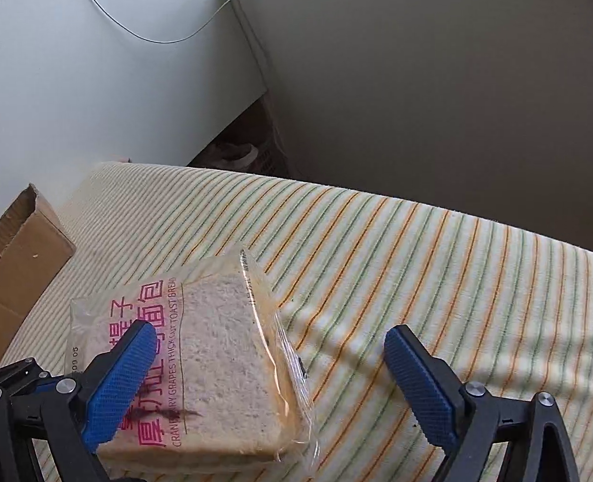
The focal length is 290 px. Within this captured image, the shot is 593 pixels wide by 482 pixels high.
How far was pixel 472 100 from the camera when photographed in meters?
0.401

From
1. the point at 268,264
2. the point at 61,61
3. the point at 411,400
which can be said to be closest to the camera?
the point at 411,400

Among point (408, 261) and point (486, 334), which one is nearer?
point (486, 334)

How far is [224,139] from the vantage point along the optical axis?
2.339ft

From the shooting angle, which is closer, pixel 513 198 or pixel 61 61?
pixel 61 61

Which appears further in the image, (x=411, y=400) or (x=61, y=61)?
(x=61, y=61)

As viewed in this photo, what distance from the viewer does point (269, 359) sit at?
0.096 m

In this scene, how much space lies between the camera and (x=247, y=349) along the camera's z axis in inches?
3.84

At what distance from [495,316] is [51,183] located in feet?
1.681

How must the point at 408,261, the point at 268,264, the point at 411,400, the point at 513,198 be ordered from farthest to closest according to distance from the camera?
the point at 513,198
the point at 268,264
the point at 408,261
the point at 411,400

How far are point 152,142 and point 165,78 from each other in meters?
0.122

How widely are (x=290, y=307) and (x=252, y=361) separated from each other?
0.046 meters

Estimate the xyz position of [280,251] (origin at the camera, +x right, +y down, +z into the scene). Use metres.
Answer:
(-0.009, 0.006, 0.161)

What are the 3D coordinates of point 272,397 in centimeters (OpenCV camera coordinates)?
(-0.7, 5.2, 8.8)

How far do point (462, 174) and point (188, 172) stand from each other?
529 mm

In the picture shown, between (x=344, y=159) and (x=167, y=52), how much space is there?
469mm

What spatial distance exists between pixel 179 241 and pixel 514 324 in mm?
203

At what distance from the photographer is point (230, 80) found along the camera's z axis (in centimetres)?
55.3

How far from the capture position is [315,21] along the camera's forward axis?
436 mm

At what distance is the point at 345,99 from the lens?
1.824 ft

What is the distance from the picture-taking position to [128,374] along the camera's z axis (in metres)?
0.078

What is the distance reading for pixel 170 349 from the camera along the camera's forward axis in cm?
9.9

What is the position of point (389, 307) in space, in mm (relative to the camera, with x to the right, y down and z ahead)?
(42, 29, 125)
